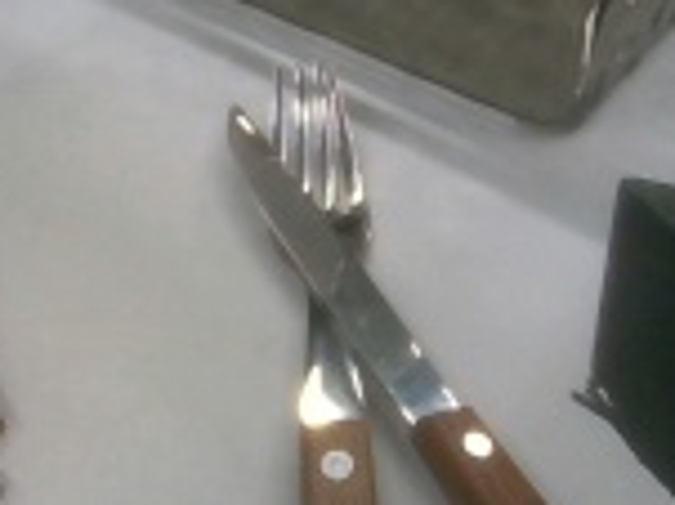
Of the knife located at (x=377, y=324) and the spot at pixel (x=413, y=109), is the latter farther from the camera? Yep
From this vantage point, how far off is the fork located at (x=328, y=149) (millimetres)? The camera sees the fork located at (x=328, y=149) at a depth of 258 millimeters.
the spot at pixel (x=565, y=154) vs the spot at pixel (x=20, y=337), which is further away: In this photo, of the spot at pixel (x=565, y=154) and the spot at pixel (x=20, y=337), the more distant one is the spot at pixel (x=565, y=154).
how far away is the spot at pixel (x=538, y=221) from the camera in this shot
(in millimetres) The camera's distance to the spot at pixel (x=538, y=221) comes out to 241 millimeters.
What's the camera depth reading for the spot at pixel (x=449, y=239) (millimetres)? The spot at pixel (x=449, y=239) sits 238 millimeters from the camera.
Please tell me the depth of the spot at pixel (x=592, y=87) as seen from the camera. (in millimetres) From the viewpoint of this photo, the spot at pixel (x=592, y=87) is 256 millimeters away.
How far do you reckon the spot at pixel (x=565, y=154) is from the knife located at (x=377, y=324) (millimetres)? The distance of the spot at pixel (x=565, y=154) from the knife located at (x=377, y=324) is about 79 millimeters.
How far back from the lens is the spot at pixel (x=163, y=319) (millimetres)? Relative to the camera, the spot at pixel (x=163, y=319) sits at a depth of 223 millimeters.
